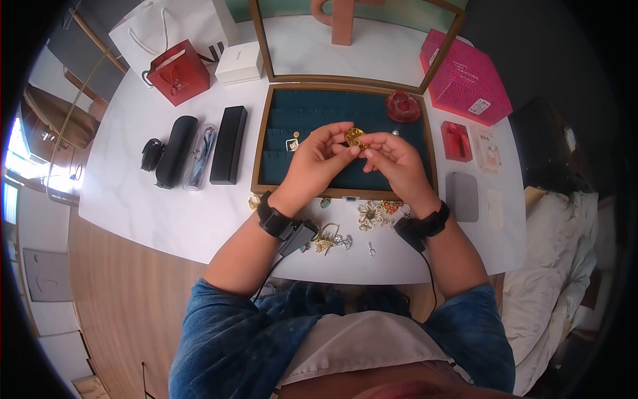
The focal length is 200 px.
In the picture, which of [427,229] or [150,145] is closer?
[427,229]

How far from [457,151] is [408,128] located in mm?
126

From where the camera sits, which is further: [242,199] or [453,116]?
[453,116]

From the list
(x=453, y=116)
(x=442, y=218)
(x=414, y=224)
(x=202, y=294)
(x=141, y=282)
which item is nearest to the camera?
(x=202, y=294)

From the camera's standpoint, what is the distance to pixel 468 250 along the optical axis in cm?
28.1

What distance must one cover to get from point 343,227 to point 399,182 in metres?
0.132

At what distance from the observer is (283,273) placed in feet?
1.146

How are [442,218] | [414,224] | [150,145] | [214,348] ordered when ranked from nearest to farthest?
1. [214,348]
2. [442,218]
3. [414,224]
4. [150,145]

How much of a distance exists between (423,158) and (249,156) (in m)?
0.357

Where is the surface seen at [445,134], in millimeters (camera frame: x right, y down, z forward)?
(289, -147, 380)

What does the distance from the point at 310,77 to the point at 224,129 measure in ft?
0.708

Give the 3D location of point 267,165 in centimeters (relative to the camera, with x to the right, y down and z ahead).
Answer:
(-9.4, -6.3, 36.9)

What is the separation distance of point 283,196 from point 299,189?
2.5 cm

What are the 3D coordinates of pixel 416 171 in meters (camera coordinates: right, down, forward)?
(0.151, -0.042, 0.286)

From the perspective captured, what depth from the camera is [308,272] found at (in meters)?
0.351

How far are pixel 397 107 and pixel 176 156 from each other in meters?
0.489

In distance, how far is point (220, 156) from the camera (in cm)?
36.3

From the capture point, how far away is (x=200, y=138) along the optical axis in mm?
386

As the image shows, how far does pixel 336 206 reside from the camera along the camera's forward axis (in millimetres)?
373

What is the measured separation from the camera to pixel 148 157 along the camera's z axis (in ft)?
1.177

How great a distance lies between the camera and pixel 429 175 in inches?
14.26

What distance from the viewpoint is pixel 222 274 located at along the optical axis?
285mm
